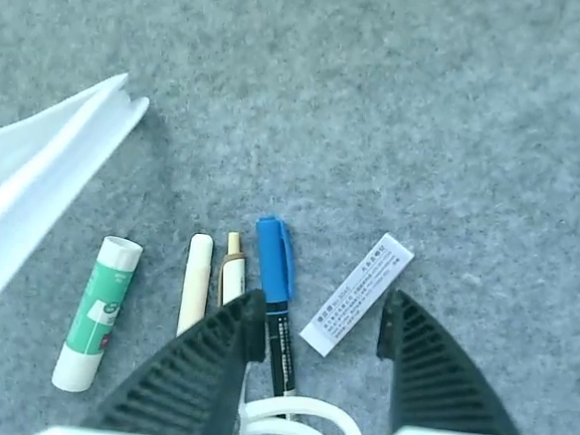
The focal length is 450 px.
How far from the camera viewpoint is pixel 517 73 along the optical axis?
0.631ft

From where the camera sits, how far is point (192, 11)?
24.5 centimetres

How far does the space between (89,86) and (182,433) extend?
235 mm

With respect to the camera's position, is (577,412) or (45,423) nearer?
(577,412)

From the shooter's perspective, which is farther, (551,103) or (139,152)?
(139,152)

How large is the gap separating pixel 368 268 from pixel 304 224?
41 millimetres

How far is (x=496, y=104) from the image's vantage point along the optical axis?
194mm

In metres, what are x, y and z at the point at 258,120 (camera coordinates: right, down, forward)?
(-0.016, -0.049, 0.228)

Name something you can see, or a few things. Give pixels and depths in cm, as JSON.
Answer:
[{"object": "beige pen", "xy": [232, 274], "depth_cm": 21.6}, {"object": "green-and-white glue stick", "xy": [96, 315], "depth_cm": 22.7}, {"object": "printed label", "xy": [356, 293], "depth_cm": 19.0}, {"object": "cream pen", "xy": [195, 294], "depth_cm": 22.1}, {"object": "blue pen", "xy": [275, 255], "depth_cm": 20.9}]

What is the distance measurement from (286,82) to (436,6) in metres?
0.08

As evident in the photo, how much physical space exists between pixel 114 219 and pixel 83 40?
0.357 ft

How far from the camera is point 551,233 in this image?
0.601ft

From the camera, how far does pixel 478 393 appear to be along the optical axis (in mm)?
87

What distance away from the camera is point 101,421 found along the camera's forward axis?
80 millimetres

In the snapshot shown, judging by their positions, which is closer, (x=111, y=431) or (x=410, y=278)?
(x=111, y=431)

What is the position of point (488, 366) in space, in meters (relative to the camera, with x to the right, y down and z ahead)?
(0.083, 0.063, 0.187)

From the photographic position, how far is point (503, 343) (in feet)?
0.61

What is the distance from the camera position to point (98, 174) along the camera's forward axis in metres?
0.25
